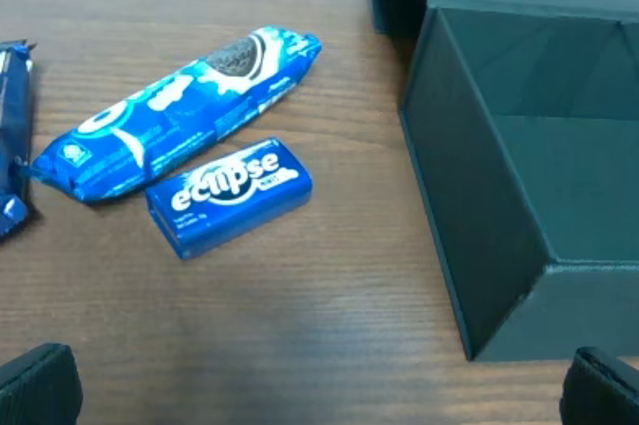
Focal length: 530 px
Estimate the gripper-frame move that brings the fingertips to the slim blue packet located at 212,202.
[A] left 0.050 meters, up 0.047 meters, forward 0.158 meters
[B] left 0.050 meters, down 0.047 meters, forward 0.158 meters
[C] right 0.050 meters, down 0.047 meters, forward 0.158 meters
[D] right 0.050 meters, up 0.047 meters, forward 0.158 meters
[B] left 0.050 meters, down 0.047 meters, forward 0.158 meters
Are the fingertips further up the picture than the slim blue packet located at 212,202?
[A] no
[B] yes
[A] no
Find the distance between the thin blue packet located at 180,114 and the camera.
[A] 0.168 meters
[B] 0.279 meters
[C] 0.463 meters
[B] 0.279 meters
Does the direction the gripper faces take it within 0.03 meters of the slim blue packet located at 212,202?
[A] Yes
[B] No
[B] No
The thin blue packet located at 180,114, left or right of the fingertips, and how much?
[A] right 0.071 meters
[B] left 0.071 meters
[B] left 0.071 meters
